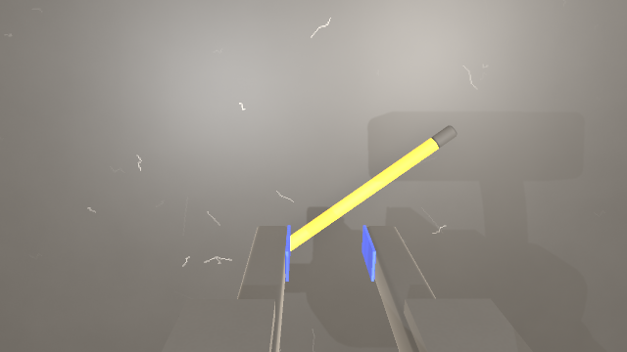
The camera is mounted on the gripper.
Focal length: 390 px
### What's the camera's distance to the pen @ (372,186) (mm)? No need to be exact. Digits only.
232

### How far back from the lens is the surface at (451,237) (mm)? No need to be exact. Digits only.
249

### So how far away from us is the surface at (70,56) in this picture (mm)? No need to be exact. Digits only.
220

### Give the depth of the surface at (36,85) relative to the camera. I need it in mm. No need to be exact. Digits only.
222

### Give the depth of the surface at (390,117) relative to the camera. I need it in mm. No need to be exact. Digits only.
234

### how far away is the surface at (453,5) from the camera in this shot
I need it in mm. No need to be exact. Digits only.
224

